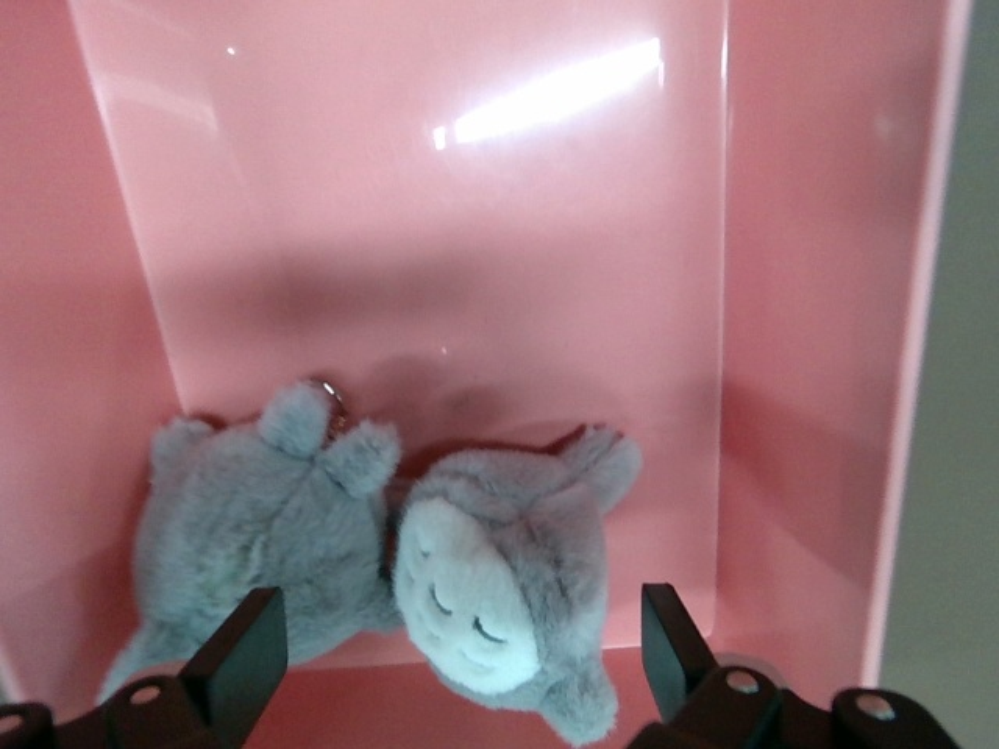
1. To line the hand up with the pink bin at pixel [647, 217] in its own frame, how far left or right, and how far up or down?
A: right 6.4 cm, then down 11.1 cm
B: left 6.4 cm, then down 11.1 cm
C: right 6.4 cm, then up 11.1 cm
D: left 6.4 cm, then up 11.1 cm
C: right 6.4 cm, then up 11.1 cm
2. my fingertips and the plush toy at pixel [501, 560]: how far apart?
3.4 cm
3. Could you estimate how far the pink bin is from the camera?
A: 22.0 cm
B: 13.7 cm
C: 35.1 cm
A: 22.0 cm
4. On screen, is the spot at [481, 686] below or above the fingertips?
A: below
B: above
A: below
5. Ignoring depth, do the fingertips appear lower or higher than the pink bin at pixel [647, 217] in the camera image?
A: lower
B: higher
A: lower
